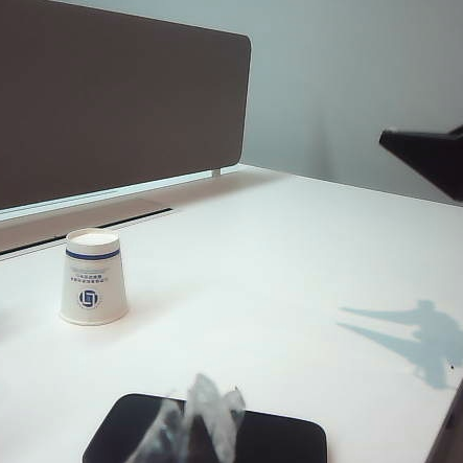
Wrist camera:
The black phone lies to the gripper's right.
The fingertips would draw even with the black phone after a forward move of 6 inches.
